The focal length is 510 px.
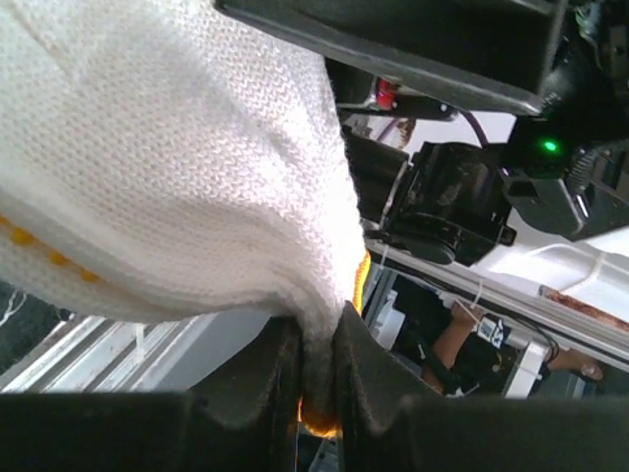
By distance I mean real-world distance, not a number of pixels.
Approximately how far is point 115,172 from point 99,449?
6.8 cm

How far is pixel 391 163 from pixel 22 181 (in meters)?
0.332

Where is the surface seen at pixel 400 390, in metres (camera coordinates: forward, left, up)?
(0.079, -0.014, -0.024)

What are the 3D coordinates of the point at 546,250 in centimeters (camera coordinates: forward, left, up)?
(35.1, -16.1, -1.0)

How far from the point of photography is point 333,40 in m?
0.098

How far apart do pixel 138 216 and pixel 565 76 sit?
0.623 feet

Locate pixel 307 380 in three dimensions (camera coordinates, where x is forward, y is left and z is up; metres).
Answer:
(0.113, 0.002, -0.032)

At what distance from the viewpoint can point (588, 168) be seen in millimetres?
239

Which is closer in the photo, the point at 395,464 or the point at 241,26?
the point at 395,464

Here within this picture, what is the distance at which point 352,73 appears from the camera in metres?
0.170

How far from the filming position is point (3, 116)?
79mm

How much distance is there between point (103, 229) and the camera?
0.094 meters

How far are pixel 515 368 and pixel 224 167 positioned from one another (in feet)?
2.460

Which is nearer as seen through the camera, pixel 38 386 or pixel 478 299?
pixel 38 386

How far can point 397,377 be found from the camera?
0.280ft

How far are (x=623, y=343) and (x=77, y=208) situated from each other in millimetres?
777

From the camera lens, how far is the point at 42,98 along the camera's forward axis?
3.20 inches

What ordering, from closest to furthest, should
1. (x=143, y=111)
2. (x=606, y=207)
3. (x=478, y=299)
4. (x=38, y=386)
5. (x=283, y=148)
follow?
(x=143, y=111) → (x=283, y=148) → (x=38, y=386) → (x=606, y=207) → (x=478, y=299)

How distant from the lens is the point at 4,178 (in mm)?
81

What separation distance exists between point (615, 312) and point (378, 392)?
366mm

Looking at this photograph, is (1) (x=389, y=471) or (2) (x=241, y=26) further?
(2) (x=241, y=26)

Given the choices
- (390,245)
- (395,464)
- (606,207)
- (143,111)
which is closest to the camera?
(395,464)

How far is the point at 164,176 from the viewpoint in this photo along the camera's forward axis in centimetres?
9.6
